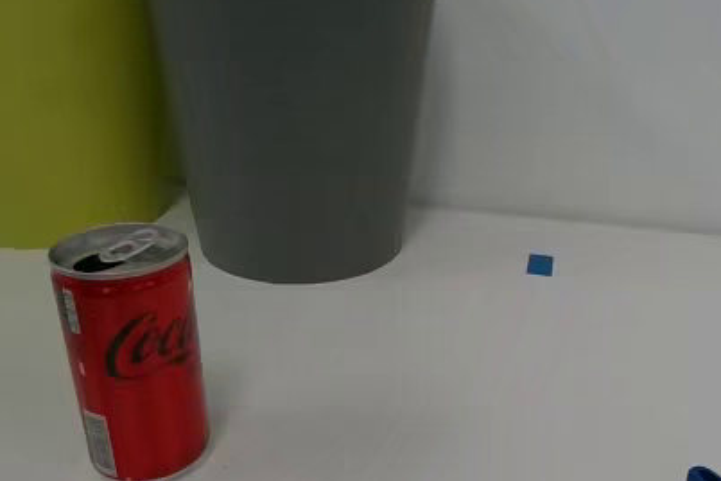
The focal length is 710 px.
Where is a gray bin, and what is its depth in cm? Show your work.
Pixel: (295, 88)
Edges: (171, 94), (416, 108)
Size in pixels = sqrt((416 - 171)**2 + (108 - 94)**2) = 245 px
Real size ~ 16.0 cm
Depth = focal length * real size / size in pixels = 710 * 16.0 / 245 = 46.4 cm
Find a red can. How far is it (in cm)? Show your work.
Pixel: (126, 313)
Edges: (70, 363), (197, 342)
Size in pixels = sqrt((197 - 70)**2 + (363 - 342)**2) = 129 px
Real size ~ 4.9 cm
Depth = focal length * real size / size in pixels = 710 * 4.9 / 129 = 27.0 cm
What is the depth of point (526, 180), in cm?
62.7
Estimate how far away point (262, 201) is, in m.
0.460
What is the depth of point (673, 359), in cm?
42.7
